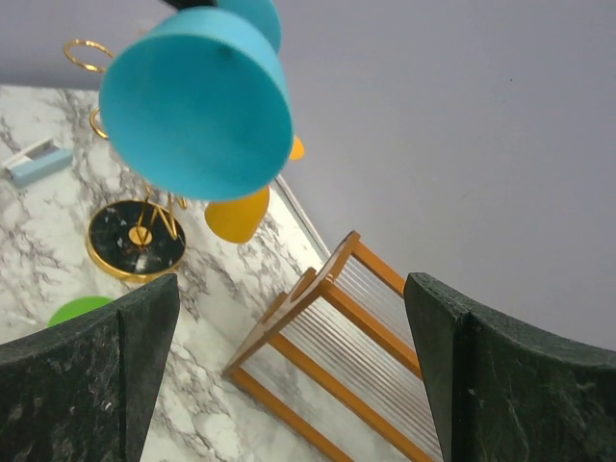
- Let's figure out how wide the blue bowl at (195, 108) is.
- I'd estimate 86 millimetres.
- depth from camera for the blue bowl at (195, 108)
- Approximately 187 millimetres.
